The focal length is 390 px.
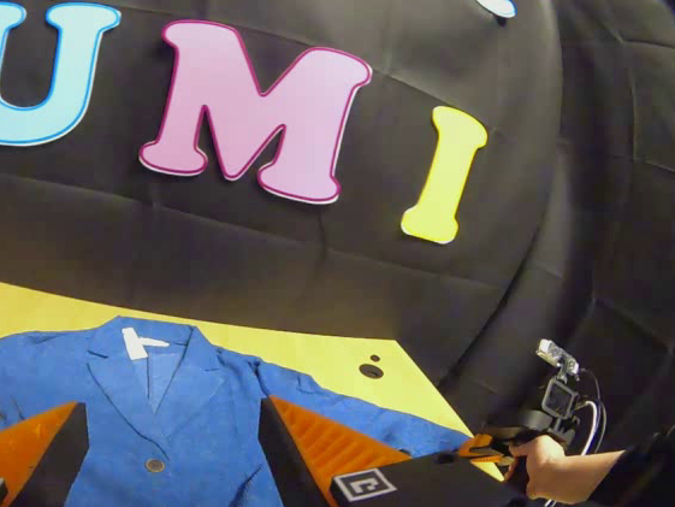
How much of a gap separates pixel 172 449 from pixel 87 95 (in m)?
0.612

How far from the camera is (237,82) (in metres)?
0.556

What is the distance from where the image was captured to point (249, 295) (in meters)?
0.762

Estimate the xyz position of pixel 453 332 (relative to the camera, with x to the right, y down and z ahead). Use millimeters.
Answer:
(355, 249, 1072)

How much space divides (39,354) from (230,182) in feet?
1.473

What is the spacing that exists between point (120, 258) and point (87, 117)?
30.8 centimetres

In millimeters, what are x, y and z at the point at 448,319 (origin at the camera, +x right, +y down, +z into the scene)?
(321, 198, 1030)

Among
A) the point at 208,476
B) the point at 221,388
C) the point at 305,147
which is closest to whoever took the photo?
the point at 208,476

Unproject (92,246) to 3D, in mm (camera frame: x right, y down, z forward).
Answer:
(-447, -14, 600)

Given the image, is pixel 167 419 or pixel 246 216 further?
pixel 246 216

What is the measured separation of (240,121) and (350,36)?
280 millimetres

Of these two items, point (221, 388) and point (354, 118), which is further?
point (354, 118)

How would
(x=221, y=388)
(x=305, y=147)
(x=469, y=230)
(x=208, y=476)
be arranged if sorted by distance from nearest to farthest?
(x=208, y=476) < (x=221, y=388) < (x=305, y=147) < (x=469, y=230)

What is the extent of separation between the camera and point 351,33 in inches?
23.57

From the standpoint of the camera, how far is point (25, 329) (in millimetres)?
449

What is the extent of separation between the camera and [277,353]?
69.3cm

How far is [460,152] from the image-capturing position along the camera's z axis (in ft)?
2.543

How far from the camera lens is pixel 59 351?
0.440 meters

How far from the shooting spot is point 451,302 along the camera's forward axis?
0.999m

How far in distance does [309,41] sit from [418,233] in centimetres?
47.5

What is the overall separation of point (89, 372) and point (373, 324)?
2.156 ft

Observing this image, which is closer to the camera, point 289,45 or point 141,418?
point 141,418

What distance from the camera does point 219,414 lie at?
1.513 ft
